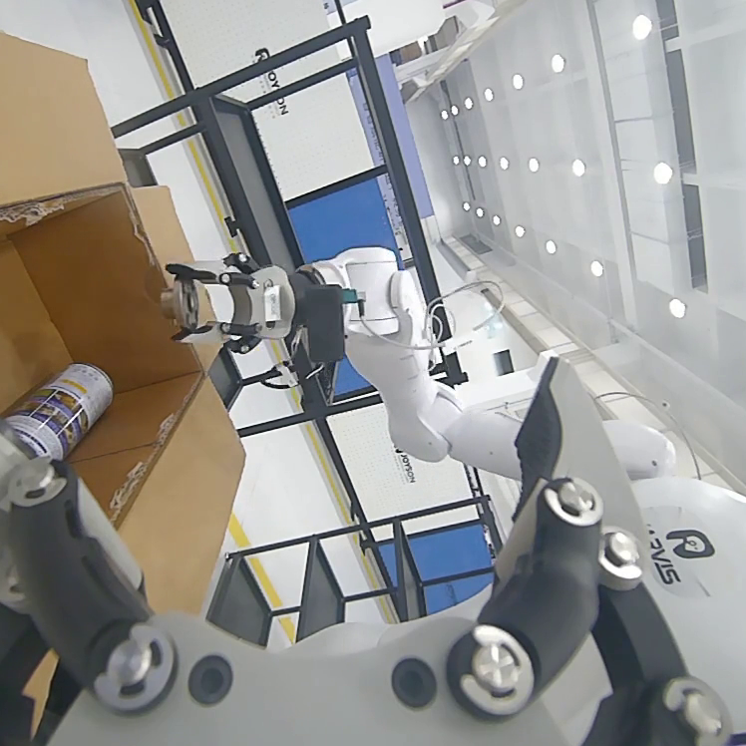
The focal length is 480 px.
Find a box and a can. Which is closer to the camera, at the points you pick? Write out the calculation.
Box: at (12, 252), depth ≈ 52.2 cm
Can: at (61, 410), depth ≈ 45.3 cm
Depths: 45.3 < 52.2
Answer: can
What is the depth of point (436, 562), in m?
3.456
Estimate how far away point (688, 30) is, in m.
3.747
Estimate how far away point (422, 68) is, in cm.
576.3
